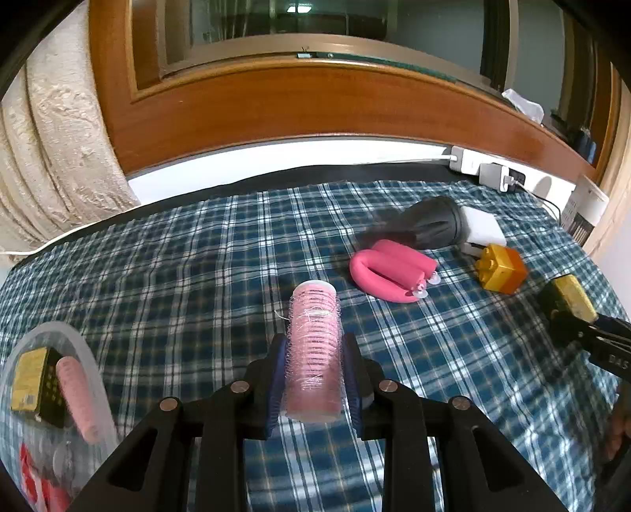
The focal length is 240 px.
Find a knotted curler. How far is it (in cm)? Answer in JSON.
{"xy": [314, 370], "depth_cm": 10.0}
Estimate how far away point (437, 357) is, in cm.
14.8
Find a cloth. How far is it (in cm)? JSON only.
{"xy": [174, 297], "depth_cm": 17.8}
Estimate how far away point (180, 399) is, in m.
0.12
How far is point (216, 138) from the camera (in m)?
0.26
